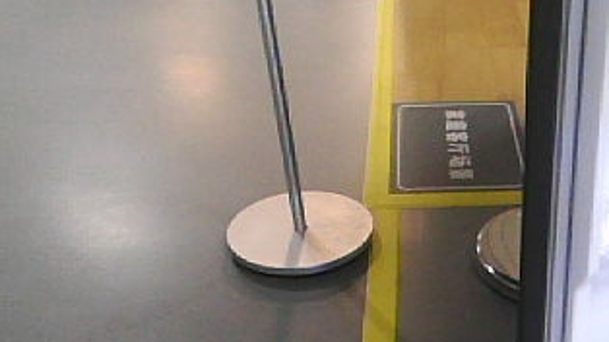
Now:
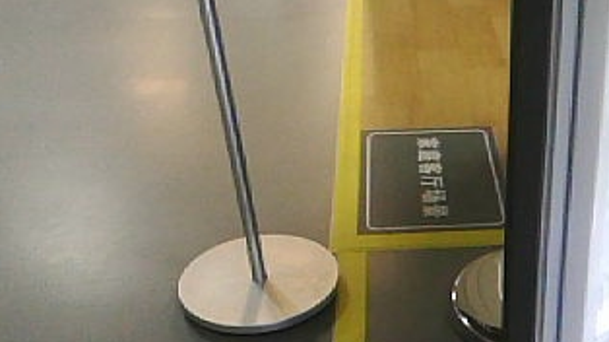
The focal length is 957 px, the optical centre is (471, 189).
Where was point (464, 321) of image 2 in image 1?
[488, 269]
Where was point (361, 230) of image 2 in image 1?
[393, 189]
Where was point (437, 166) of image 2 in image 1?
[463, 135]
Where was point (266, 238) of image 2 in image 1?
[306, 193]
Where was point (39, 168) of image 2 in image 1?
[95, 132]
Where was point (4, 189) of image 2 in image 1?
[64, 150]
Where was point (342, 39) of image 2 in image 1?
[374, 21]
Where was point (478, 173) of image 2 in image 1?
[501, 142]
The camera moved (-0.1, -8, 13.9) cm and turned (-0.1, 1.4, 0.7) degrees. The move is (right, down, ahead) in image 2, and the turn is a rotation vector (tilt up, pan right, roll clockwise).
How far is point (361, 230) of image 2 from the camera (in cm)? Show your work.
Same point in image 1: (393, 189)
Lens distortion: small
Without the rotation = (393, 189) rotated by (0.1, -1.4, -0.7) degrees = (369, 188)
Shift in y = 188 - 230 = -42 px
Pixels from centre = 188 - 189 = -1 px
Depth = (focal length * move down - pixels from centre * move ahead) / shift = (957 * (-8) - (-1) * 13.9) / (-42) = (-7656 - (-13.9)) / (-42) = -7642.1 / (-42) = 182.0 cm
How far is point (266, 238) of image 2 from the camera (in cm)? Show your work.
Same point in image 1: (306, 193)
Lens distortion: small
Without the rotation = (306, 193) rotated by (0.1, -1.4, -0.7) degrees = (282, 194)
Shift in y = 194 - 238 = -44 px
Pixels from centre = 194 - 189 = 5 px
Depth = (focal length * move down - pixels from centre * move ahead) / shift = (957 * (-8) - 5 * 13.9) / (-44) = (-7656 - 69.5) / (-44) = -7725.5 / (-44) = 175.6 cm
